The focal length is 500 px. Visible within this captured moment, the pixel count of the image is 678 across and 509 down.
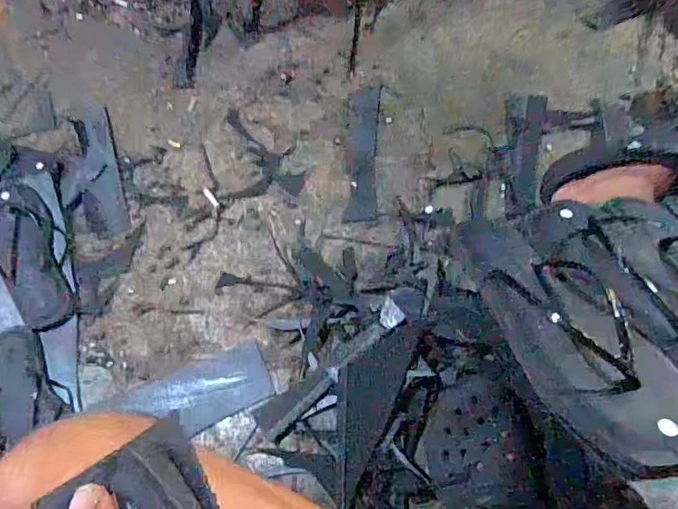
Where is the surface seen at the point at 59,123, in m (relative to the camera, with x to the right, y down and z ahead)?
(-0.495, -0.233, 0.889)

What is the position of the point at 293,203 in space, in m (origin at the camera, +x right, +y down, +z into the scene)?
(-0.067, -0.076, 0.744)

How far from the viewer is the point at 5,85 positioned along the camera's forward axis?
0.956 meters

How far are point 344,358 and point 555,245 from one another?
0.863ft

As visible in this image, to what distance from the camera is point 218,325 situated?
666mm

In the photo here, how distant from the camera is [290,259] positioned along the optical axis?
2.273 ft

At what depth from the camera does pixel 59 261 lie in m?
0.745

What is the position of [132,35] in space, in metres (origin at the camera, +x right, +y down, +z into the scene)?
(-0.390, -0.414, 0.947)

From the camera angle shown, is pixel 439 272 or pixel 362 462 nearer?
pixel 362 462

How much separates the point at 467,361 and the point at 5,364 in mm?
594

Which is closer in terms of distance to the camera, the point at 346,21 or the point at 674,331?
the point at 674,331

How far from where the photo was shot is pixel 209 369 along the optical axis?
0.631m

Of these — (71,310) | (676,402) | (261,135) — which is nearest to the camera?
(676,402)

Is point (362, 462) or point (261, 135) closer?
point (362, 462)

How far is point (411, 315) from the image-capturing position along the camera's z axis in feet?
1.924

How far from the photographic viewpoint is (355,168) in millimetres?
750

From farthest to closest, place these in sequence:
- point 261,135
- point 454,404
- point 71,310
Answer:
point 261,135
point 71,310
point 454,404

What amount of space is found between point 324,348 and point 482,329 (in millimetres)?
186

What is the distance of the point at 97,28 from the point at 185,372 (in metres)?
0.734

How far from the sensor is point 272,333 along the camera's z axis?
64.2 centimetres

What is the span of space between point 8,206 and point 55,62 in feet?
1.192

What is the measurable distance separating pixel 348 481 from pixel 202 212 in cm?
44.3

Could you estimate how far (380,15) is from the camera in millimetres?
865
